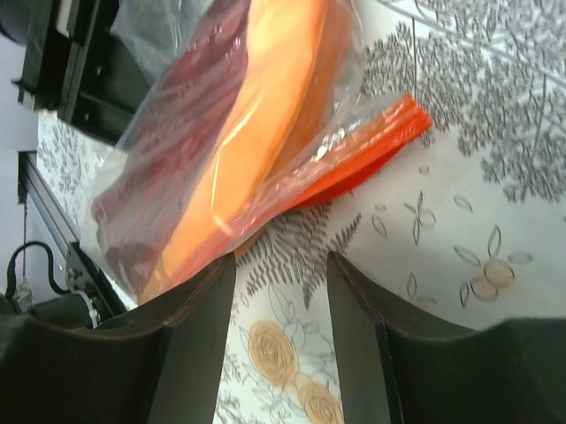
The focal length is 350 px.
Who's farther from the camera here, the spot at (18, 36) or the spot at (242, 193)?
the spot at (18, 36)
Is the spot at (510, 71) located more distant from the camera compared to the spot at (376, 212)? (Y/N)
N
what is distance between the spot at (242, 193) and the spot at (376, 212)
60 millimeters
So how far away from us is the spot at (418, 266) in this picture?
143 millimeters
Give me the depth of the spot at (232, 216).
139 millimeters
